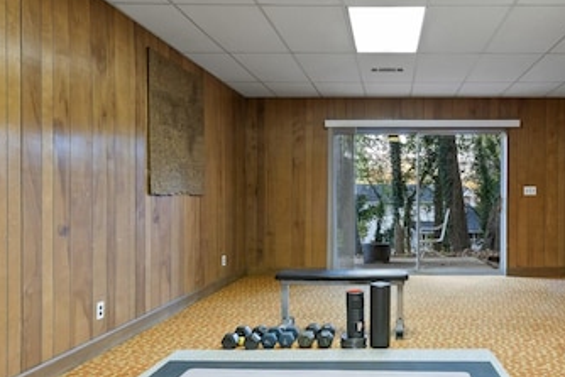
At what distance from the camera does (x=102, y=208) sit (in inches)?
152

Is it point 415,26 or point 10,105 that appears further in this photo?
point 415,26

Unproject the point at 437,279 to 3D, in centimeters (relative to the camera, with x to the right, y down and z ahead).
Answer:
(202, 119, 647)

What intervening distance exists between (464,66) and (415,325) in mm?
2662

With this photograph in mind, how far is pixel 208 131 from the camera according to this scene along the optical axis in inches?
236

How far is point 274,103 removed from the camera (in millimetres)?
7260

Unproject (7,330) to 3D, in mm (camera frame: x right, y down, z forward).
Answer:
(-1364, 730, 2981)

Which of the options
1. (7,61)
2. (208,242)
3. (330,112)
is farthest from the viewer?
(330,112)

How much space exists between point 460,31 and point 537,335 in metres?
2.47

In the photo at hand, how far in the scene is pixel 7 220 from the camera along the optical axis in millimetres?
2980

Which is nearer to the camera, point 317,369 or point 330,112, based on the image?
point 317,369

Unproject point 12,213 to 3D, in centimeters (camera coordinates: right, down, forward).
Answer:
(-135, 13, 301)

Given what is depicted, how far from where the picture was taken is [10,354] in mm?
3003

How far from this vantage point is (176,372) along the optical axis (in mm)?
3288

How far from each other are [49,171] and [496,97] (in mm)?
5428

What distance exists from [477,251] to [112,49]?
6.12 metres

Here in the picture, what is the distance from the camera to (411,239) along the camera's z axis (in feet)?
24.9

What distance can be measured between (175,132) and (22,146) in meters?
1.95

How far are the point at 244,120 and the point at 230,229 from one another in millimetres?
1528

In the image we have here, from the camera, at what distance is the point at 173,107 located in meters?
4.96

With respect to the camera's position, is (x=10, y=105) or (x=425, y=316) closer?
(x=10, y=105)

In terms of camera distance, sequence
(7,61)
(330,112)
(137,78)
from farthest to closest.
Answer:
(330,112), (137,78), (7,61)

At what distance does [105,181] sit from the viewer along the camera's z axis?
391 centimetres
